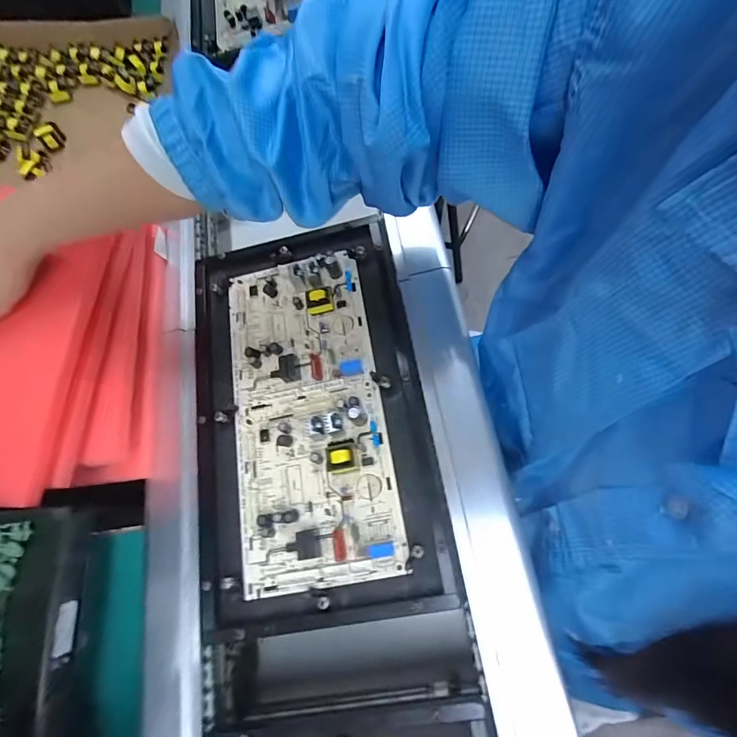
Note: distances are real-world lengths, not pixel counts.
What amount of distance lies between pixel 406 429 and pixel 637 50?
0.262m

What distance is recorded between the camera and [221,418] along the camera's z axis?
362 mm

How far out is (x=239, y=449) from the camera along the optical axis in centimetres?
36.3

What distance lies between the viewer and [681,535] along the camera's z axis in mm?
197

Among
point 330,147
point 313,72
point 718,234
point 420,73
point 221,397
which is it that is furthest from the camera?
point 221,397

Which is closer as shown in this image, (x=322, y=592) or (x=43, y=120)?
(x=322, y=592)

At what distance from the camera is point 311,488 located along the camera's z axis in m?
0.341

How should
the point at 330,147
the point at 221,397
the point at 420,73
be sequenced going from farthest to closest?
the point at 221,397 → the point at 330,147 → the point at 420,73

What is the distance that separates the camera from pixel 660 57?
152 mm

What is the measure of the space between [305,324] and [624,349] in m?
0.261

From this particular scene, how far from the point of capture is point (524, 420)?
0.320 m

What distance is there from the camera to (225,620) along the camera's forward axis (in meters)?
0.314

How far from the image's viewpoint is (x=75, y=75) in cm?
51.7

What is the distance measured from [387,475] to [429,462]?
35 millimetres

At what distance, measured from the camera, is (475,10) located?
183 mm

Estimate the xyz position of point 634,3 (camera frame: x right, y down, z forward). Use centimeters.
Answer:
(9.4, -12.9, 14.9)

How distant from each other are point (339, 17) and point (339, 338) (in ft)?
0.732

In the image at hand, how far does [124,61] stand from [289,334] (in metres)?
0.443

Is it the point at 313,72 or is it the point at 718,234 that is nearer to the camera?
the point at 718,234

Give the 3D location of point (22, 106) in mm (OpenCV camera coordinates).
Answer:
(-402, -304, 487)

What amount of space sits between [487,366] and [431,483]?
110 mm

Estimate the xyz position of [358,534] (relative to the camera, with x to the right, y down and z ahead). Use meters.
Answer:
(-0.007, 0.128, 0.322)

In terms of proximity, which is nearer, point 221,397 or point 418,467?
point 418,467
